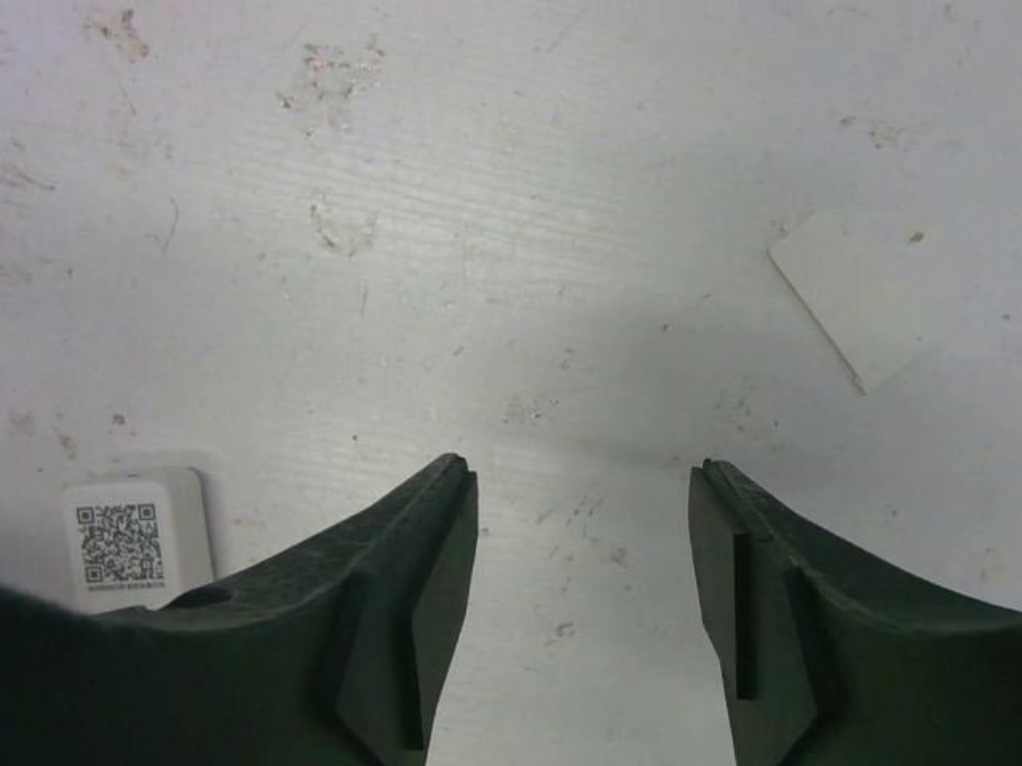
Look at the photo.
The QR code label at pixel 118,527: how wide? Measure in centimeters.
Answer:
2.5 cm
